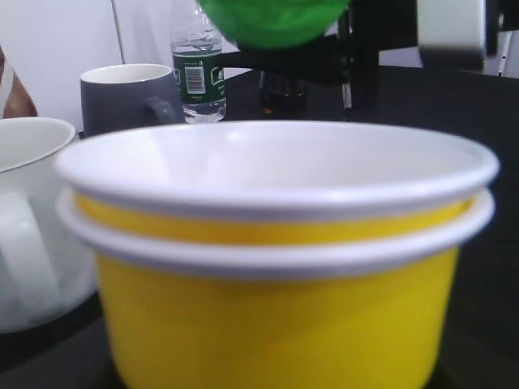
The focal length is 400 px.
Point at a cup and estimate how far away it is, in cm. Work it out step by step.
Position in the image: (132, 95)
Edges: (82, 104), (177, 89)
Span in the image = √((177 − 82)² + (104 − 89)²) = 96 px
True span ≈ 7.3 cm
Distance from the camera = focal length × true span ÷ span in the image = 400 × 7.3 ÷ 96 = 30.4 cm
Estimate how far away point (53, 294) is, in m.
0.173
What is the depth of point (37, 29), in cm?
38.9
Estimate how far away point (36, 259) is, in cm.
16.5
